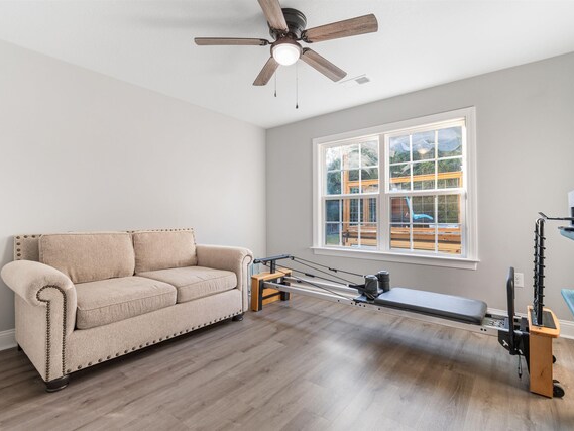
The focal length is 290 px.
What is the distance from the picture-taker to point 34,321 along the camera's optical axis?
71.7 inches

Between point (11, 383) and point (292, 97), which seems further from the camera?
point (292, 97)

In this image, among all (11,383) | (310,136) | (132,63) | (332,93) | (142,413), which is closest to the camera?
(142,413)

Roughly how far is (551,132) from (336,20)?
214 cm

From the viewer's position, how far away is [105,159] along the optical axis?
2878 millimetres

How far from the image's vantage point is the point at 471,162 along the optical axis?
2.92 meters

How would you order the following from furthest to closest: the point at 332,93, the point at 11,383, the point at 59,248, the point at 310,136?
1. the point at 310,136
2. the point at 332,93
3. the point at 59,248
4. the point at 11,383

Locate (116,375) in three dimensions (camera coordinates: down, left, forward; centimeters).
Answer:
(105, 112, 189)

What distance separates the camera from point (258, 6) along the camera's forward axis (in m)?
1.94

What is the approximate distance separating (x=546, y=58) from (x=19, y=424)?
4.51 metres

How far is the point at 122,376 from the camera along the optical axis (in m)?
1.87

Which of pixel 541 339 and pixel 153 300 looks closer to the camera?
pixel 541 339

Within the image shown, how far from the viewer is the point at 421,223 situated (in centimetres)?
331

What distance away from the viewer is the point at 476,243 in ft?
9.49

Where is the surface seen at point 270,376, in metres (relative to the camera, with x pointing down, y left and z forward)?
(1.05, 0.10, 1.86)

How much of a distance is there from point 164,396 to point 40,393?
0.74m

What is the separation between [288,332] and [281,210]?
2.24 meters

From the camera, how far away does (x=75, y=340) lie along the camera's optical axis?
1765mm

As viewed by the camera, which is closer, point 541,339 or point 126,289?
point 541,339

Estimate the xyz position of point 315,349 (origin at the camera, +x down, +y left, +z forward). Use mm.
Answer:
(1043, -219, 2235)

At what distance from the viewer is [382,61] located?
2.61 m

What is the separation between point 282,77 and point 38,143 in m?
2.28

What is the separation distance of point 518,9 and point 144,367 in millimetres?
3553
